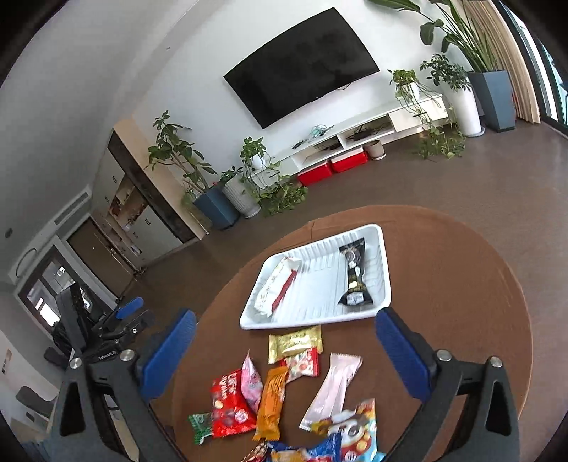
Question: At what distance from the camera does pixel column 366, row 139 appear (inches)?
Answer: Somewhere near 65.6 in.

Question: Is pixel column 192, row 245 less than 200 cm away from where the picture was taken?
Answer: No

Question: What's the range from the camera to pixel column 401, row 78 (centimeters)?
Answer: Close to 116.0 cm.

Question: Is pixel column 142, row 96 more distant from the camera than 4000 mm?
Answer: No

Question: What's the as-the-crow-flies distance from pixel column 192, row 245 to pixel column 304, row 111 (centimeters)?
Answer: Best guess: 254.5 cm.

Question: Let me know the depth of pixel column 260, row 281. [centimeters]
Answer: Roughly 47.1 cm.

